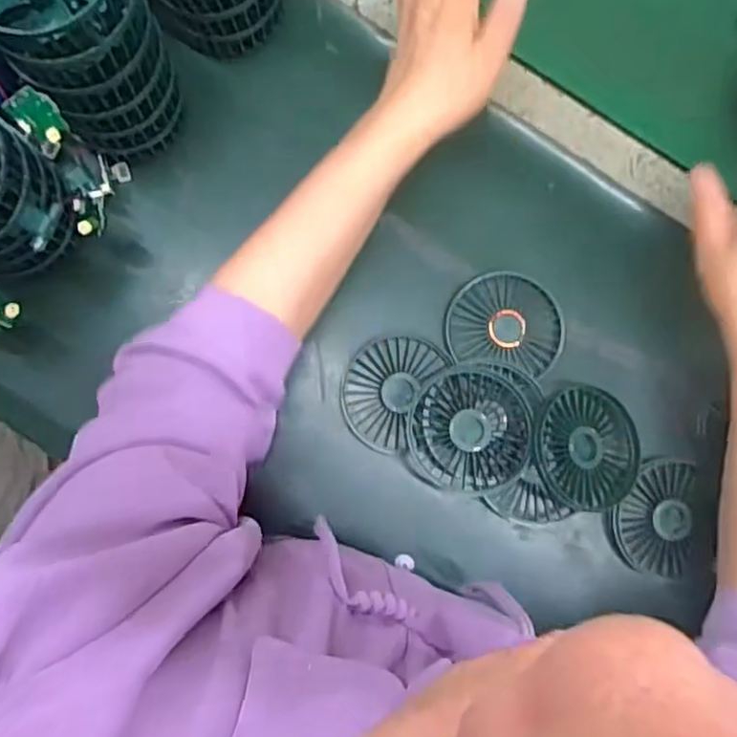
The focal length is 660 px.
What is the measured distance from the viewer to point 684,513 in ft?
1.616

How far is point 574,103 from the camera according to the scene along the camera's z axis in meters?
0.514

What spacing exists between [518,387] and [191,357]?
0.235 meters

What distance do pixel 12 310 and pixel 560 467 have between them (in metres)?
0.381

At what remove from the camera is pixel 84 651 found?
0.207m

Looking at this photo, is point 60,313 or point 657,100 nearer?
point 60,313

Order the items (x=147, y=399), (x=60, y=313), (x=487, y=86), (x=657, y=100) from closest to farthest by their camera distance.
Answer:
(x=147, y=399)
(x=487, y=86)
(x=60, y=313)
(x=657, y=100)

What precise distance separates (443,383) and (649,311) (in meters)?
0.172

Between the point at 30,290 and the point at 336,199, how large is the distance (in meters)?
0.228

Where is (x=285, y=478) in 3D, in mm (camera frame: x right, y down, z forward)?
(-62, 82, 494)

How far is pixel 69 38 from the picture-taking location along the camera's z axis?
36.4 centimetres

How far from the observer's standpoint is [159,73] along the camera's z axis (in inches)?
16.92

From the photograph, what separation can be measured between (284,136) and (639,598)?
0.433 meters

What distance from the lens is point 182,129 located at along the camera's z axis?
1.624ft

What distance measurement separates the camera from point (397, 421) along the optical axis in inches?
19.25

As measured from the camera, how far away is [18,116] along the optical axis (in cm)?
38.2

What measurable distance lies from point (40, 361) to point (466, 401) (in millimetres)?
310

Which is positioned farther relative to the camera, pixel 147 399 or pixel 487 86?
pixel 487 86

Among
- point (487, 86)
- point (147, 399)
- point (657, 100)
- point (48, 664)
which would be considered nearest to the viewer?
point (48, 664)

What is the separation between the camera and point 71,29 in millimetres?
362

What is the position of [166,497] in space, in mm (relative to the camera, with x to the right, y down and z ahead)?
(-85, 54, 276)

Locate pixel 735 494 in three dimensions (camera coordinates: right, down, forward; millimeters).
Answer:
(236, 82, 434)

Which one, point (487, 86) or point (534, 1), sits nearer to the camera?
point (487, 86)
